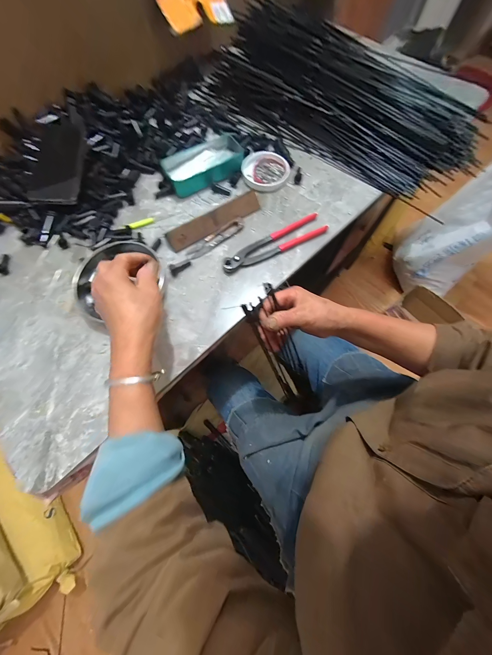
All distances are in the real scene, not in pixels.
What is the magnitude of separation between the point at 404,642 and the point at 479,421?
6.97 inches

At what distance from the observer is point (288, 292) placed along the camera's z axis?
33.7 centimetres

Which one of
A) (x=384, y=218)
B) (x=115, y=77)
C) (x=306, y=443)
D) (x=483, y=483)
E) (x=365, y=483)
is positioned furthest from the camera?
(x=384, y=218)

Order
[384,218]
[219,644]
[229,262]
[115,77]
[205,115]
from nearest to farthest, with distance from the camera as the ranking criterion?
[219,644], [229,262], [205,115], [115,77], [384,218]

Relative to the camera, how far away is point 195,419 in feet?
3.357

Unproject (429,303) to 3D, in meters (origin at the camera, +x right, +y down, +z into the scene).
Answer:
(0.876, -0.115, 1.123)

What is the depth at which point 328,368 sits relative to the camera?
537 millimetres

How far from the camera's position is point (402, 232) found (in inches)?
51.76

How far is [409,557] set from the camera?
15.0cm

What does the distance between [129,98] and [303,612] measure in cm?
84.3

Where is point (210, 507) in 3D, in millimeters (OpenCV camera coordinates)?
(-122, 617, 805)

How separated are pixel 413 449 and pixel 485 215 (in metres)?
1.253

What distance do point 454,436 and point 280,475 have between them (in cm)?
33.9

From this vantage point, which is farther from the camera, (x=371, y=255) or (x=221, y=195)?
(x=371, y=255)

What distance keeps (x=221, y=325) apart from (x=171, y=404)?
2.479 ft

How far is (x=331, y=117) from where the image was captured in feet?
1.634

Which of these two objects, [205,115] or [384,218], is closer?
[205,115]

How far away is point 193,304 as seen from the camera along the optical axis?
385mm

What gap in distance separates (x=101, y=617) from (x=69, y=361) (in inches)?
11.45

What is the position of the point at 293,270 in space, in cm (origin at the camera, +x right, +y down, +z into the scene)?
(8.1, -9.9, 40.8)

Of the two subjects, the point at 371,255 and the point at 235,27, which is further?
the point at 371,255

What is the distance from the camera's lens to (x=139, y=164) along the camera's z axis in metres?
0.486

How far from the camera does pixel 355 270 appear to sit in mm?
1293
